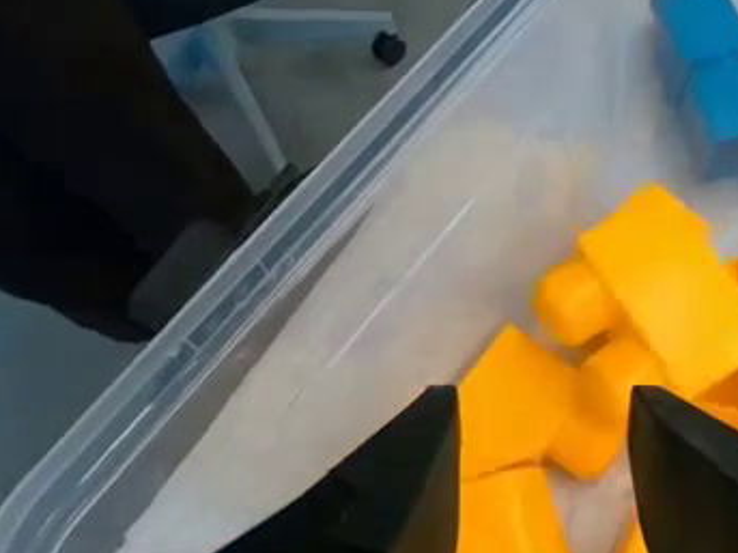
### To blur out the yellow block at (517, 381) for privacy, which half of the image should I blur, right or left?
Right.

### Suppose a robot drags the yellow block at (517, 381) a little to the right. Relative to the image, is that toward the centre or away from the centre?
Away from the centre.

